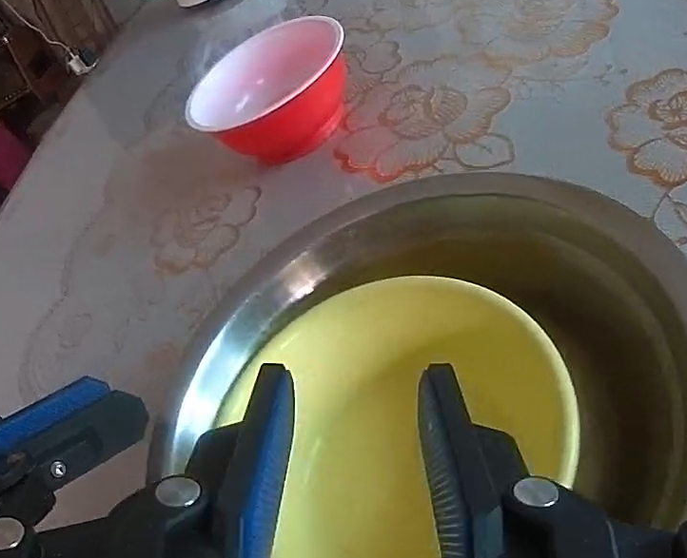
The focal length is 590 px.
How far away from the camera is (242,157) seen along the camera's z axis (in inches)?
15.49

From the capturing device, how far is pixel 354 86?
0.386 meters

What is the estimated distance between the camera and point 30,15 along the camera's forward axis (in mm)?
2089

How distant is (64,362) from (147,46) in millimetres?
458

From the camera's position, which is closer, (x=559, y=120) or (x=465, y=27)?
(x=559, y=120)

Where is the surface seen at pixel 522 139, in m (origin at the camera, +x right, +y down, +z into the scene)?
(0.094, -0.072, 0.289)

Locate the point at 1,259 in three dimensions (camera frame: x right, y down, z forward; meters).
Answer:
(-0.325, -0.012, 0.490)

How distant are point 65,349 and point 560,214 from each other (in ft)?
1.054

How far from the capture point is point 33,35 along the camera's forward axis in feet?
7.046

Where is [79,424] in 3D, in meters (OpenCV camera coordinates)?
(-0.085, 0.048, 0.172)

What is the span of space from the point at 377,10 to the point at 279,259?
31.5cm

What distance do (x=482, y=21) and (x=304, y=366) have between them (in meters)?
0.288

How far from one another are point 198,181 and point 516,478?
354 millimetres

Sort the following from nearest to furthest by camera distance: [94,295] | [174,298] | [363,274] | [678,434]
[678,434], [363,274], [174,298], [94,295]

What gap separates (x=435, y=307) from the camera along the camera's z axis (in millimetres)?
185

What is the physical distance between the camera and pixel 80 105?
25.03 inches

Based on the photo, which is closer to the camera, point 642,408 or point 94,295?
point 642,408

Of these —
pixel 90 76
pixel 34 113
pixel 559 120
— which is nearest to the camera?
pixel 559 120

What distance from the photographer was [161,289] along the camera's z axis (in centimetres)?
34.6

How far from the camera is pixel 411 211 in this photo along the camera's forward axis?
0.660 ft

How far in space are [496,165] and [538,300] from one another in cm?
12.0

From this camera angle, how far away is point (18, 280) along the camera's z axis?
1.468 ft

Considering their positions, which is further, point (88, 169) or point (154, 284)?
point (88, 169)
